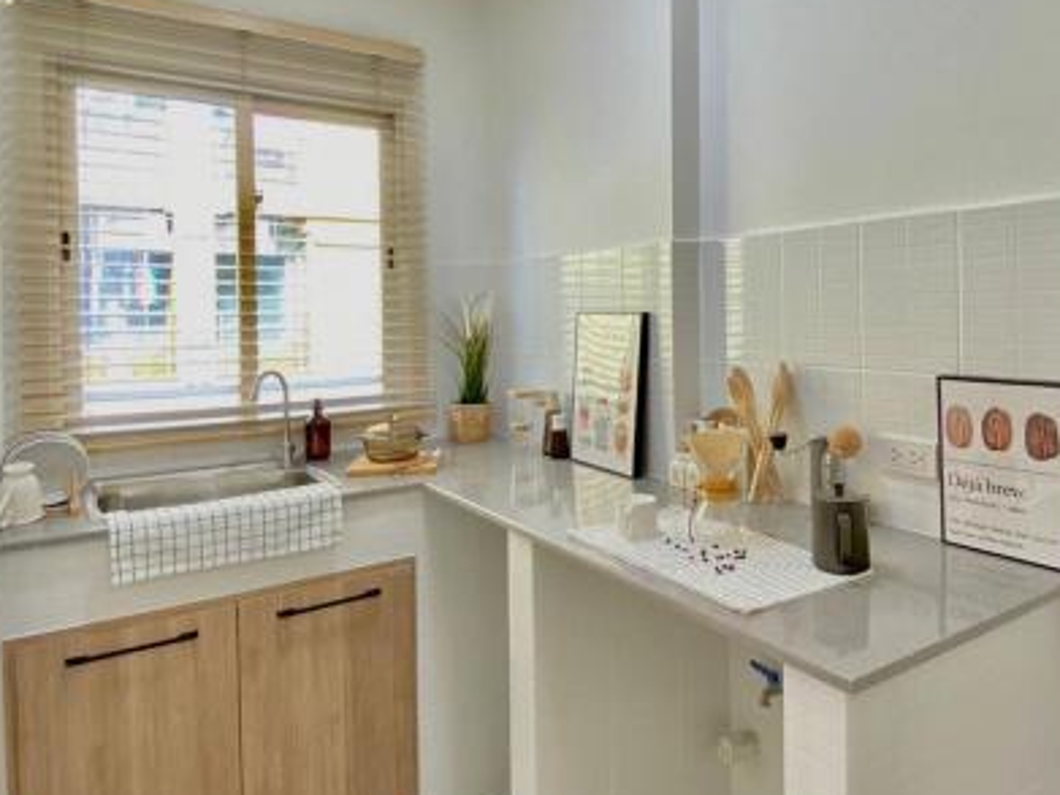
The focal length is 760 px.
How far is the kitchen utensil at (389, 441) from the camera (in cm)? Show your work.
Edge pixels: (362, 441), (424, 441)
Actual size ≈ 16.6 cm
Apparent size = 424 - 362 = 62 px
Distance from the camera = focal length · actual size / apparent size = 760 · 16.6 / 62 = 203.5 cm
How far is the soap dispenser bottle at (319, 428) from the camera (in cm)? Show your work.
Edge pixels: (317, 400), (317, 463)
Actual size ≈ 18.1 cm
Apparent size = 463 - 400 = 63 px
Distance from the camera = focal length · actual size / apparent size = 760 · 18.1 / 63 = 218.3 cm
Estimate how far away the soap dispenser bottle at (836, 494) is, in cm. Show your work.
Edge pixels: (836, 431), (844, 577)
Actual size ≈ 23.5 cm
Apparent size = √((844 - 836)² + (577 - 431)²) = 146 px
Distance from the camera = focal length · actual size / apparent size = 760 · 23.5 / 146 = 122.3 cm
